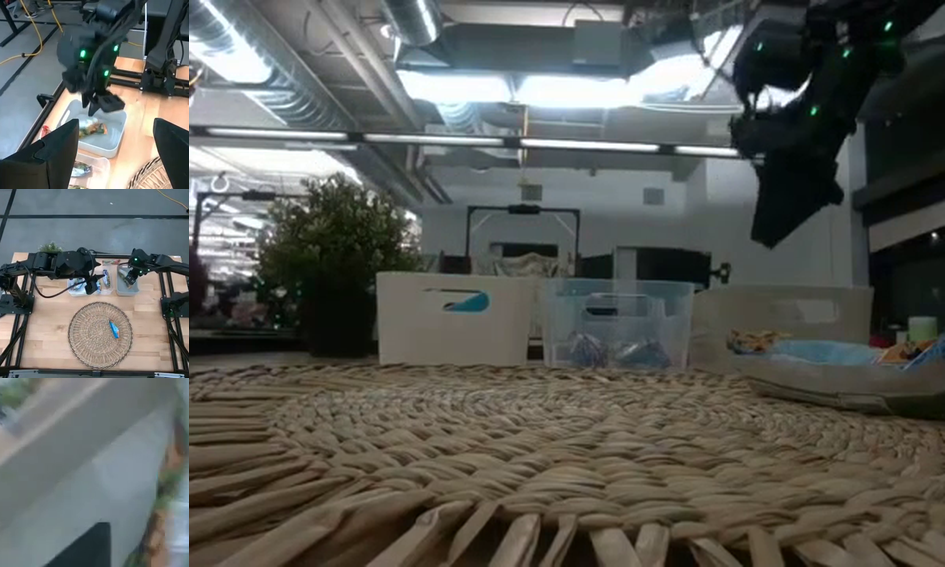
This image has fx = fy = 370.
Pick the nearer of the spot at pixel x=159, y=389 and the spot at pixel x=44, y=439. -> Looks like the spot at pixel x=44, y=439.
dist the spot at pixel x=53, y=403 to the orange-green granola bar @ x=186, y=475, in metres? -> I'd say 0.096 m.
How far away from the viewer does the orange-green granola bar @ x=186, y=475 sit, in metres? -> I'd estimate 0.209 m.
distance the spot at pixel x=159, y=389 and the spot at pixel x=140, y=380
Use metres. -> Roughly 0.025 m in a straight line.
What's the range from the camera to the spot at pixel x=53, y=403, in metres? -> Around 0.240 m.
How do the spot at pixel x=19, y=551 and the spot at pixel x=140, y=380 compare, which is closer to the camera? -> Should be the spot at pixel x=140, y=380.
